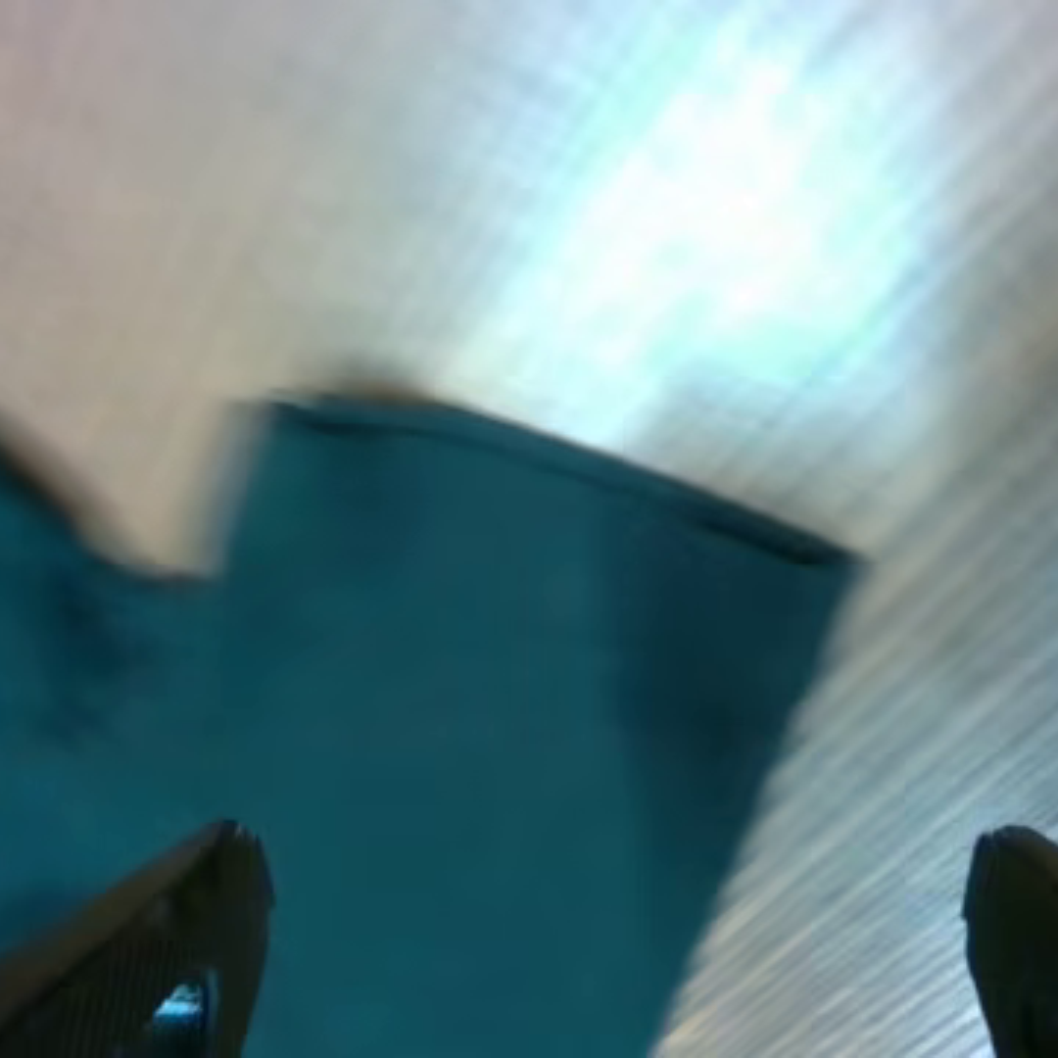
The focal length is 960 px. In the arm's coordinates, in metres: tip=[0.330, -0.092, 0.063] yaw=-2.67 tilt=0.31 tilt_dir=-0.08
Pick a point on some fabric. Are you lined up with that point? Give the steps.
Fabric: at (468, 680)
Going straight down, the gripper lands at: (726, 626)
Offset right in the picture ≈ -0.047 m
Offset up in the picture ≈ -0.015 m
Picture right, in the arm's axes = (cos(yaw), sin(yaw)) = (cos(-2.67), sin(-2.67)) = (-0.891, -0.454)
Picture up, in the arm's axes = (-sin(yaw), cos(yaw)) = (0.454, -0.891)
Move = offset right × picture right + offset up × picture up = -0.047 × (-0.891, -0.454) + (-0.015) × (0.454, -0.891) = (0.035, 0.035) m
Target = tip + move = (0.330, -0.092) + (0.035, 0.035) = (0.365, -0.057) m
Distance to move = √(0.035² + 0.035²) = 0.049 m
Lined up (within 0.02 m)? 0.049 ≥ 0.02, so no
